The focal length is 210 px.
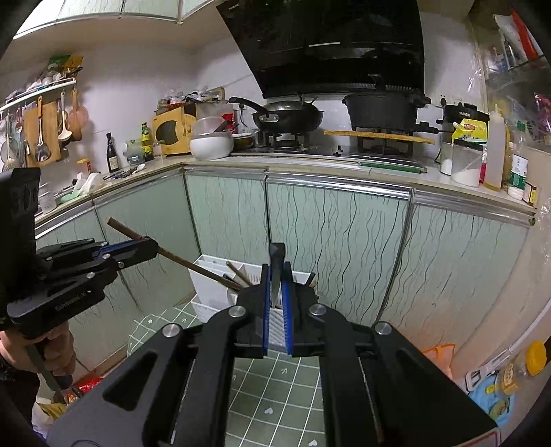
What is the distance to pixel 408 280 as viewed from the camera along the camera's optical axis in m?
0.521

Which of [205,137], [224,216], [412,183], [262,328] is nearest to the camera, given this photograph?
[262,328]

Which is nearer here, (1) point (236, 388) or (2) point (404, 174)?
(1) point (236, 388)

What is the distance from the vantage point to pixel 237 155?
2.707ft

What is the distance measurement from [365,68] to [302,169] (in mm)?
651

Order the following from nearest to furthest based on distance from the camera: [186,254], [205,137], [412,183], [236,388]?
[236,388]
[412,183]
[205,137]
[186,254]

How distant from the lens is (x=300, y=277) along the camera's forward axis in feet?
1.273

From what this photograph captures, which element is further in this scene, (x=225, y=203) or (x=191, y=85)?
(x=191, y=85)

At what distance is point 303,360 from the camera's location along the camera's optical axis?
0.379 meters

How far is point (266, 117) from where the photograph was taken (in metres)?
0.771

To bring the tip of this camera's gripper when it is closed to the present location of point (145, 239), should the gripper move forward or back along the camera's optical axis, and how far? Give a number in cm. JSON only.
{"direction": "forward", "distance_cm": 3.0}

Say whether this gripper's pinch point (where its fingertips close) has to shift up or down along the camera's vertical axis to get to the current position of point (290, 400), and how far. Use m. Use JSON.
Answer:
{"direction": "down", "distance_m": 0.308}

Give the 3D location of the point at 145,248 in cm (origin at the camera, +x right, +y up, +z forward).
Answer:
(-10.7, -2.4, 15.3)

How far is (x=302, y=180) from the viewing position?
0.615 m

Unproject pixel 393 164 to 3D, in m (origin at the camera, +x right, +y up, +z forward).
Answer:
(0.350, 0.161, 0.533)

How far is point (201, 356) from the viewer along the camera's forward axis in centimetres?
5.6

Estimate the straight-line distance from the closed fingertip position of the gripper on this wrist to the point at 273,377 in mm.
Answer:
356

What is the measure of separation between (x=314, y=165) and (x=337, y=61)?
0.629m

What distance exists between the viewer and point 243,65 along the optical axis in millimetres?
1121

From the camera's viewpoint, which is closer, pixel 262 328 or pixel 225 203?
pixel 262 328

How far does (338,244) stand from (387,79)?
0.794m

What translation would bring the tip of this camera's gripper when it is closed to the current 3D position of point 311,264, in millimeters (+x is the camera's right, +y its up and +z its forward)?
(130, -119, 589)

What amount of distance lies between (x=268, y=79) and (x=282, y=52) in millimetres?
213

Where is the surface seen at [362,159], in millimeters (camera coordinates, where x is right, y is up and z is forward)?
(270, 182, 585)

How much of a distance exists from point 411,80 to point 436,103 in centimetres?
18.4

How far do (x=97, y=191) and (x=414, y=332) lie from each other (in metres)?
1.256

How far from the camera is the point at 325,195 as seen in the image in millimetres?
594
